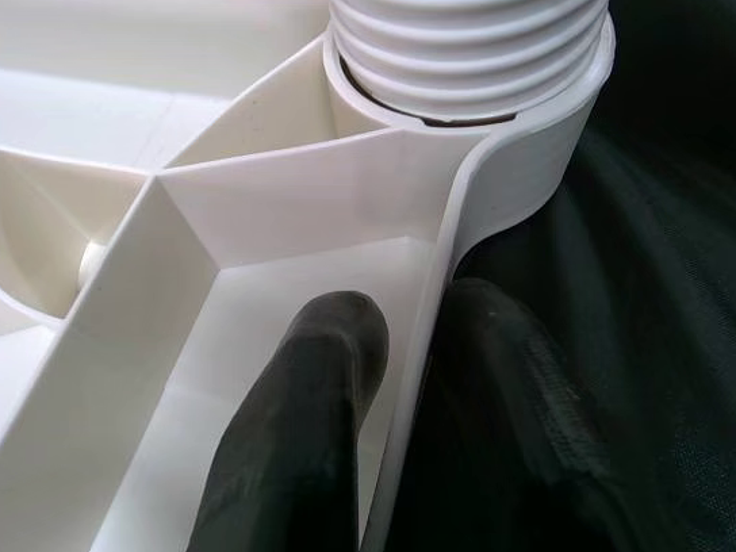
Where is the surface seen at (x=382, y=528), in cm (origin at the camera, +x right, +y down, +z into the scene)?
(0.2, 3.0, 6.6)

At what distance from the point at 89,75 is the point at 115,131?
1.02 inches

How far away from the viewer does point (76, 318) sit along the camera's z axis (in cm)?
9.7

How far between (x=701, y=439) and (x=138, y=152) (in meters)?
0.158

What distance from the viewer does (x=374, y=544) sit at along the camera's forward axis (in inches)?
2.56

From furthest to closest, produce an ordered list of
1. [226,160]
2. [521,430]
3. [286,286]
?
[286,286]
[226,160]
[521,430]

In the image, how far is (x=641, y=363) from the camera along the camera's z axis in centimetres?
11.0

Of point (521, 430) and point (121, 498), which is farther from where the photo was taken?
point (121, 498)

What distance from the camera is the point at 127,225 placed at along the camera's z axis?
0.352ft

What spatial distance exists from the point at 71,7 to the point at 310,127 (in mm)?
81

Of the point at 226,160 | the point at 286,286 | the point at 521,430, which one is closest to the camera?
the point at 521,430

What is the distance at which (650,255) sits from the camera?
0.395ft

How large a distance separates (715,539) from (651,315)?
41 mm

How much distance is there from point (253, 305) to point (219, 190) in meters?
0.033

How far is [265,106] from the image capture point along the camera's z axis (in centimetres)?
12.5

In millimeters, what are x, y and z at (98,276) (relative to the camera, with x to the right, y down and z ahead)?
(-50, 0, 101)

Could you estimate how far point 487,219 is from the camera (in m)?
0.121

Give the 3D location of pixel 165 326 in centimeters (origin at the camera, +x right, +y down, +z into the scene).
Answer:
(-4.7, 1.2, 12.6)

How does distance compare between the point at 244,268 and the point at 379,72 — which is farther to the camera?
the point at 244,268

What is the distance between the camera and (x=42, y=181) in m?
0.125

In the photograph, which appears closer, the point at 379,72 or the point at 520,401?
the point at 520,401

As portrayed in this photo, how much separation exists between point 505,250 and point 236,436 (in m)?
0.083

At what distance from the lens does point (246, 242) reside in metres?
0.134
